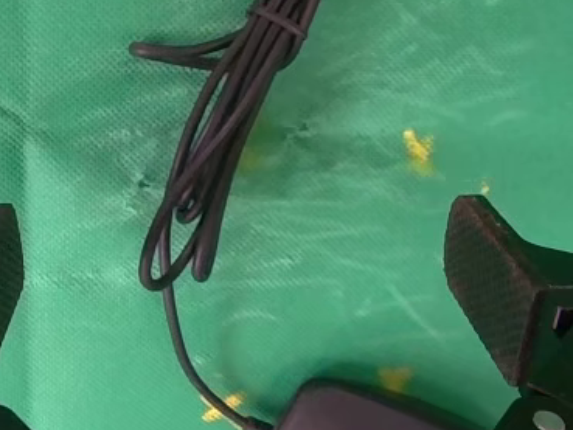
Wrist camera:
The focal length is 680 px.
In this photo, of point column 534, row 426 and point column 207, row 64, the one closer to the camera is point column 534, row 426.
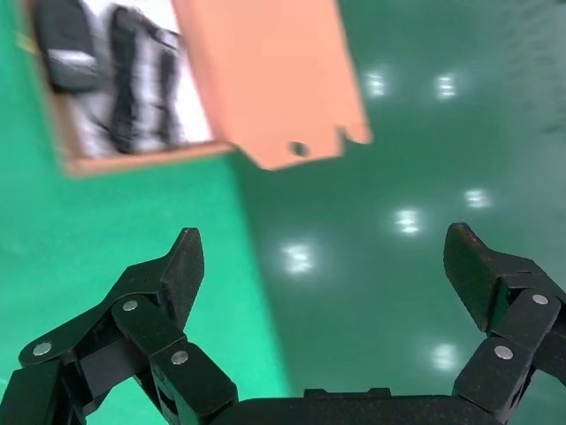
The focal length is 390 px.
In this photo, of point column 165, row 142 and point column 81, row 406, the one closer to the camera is point column 81, row 406.
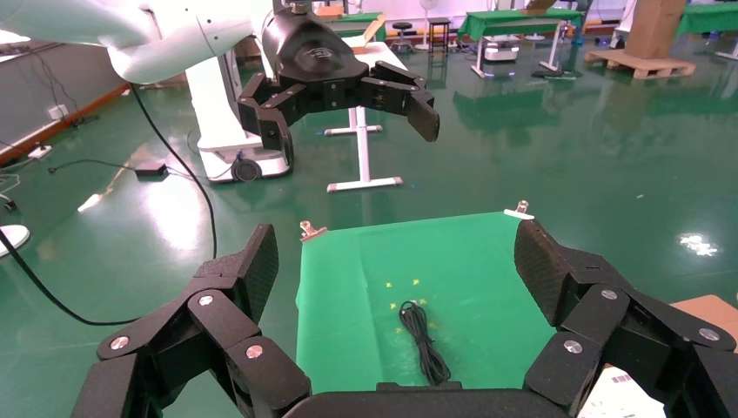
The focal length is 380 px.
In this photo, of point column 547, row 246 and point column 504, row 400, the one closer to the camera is point column 504, row 400.
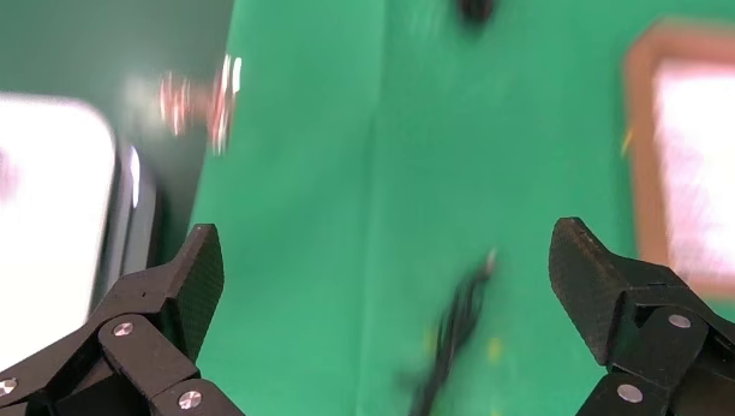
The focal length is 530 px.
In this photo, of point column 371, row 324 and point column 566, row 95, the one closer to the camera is point column 371, row 324.
